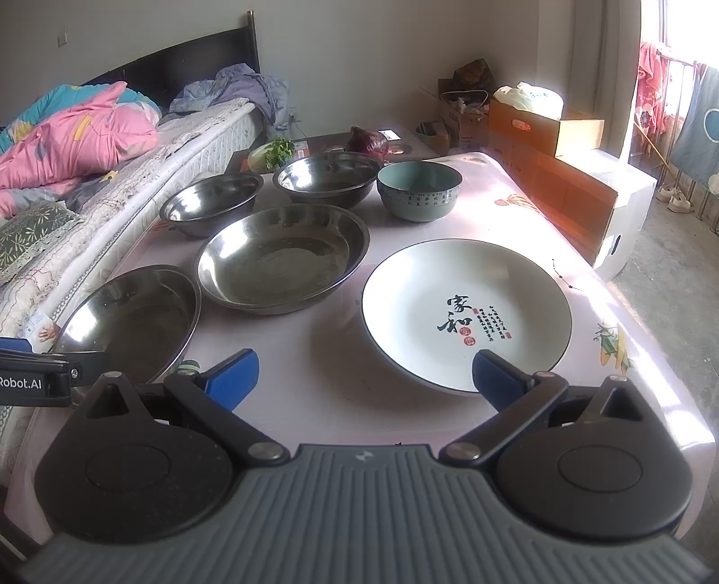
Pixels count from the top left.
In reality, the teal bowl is 103 mm wide.
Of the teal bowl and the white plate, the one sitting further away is the teal bowl.
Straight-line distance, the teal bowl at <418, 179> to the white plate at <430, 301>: 234 mm.
